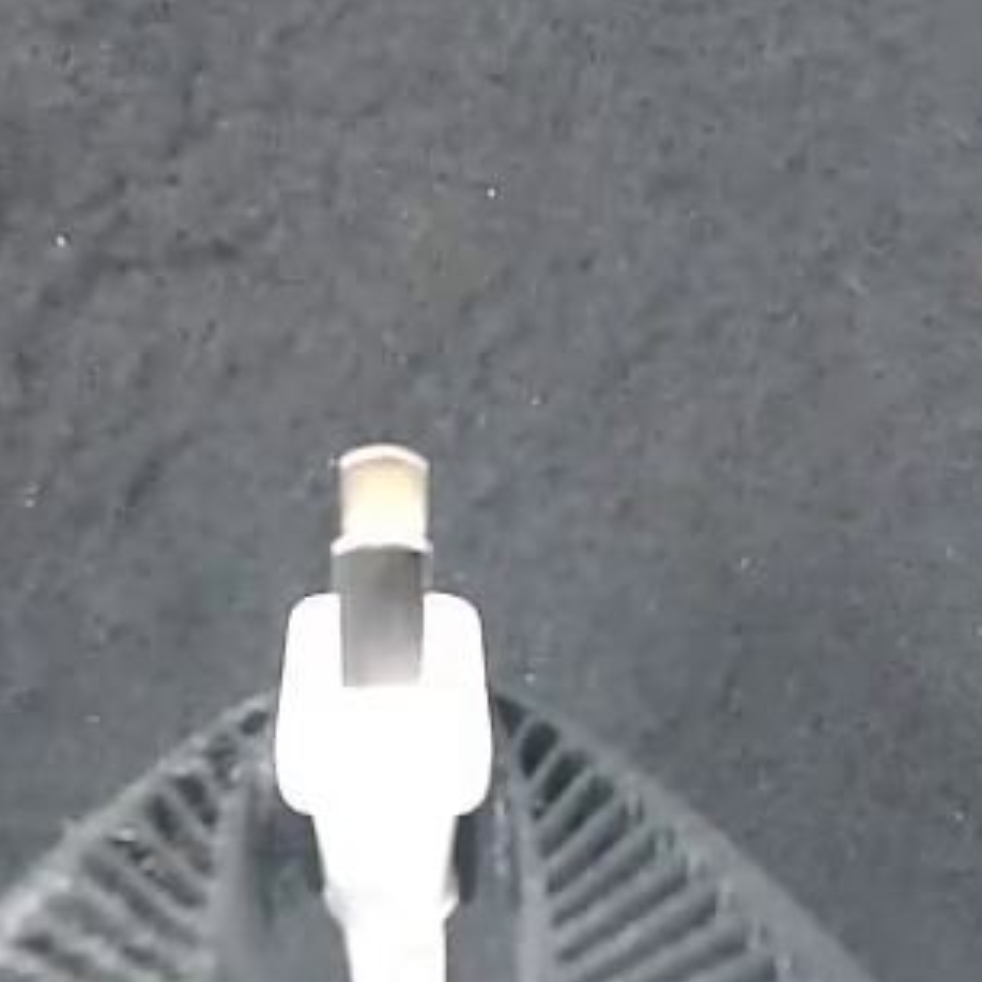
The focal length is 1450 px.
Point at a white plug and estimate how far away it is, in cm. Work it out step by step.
Pixel: (386, 752)
Opposite edges: (276, 743), (490, 769)
Size in the image = √((490 - 276)² + (769 - 743)²) = 216 px
Actual size ≈ 1.7 cm
Distance from the camera = focal length · actual size / size in the image = 1450 · 1.7 / 216 = 11.4 cm
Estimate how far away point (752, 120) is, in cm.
20.2
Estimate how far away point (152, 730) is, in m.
0.180
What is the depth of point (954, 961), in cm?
17.9
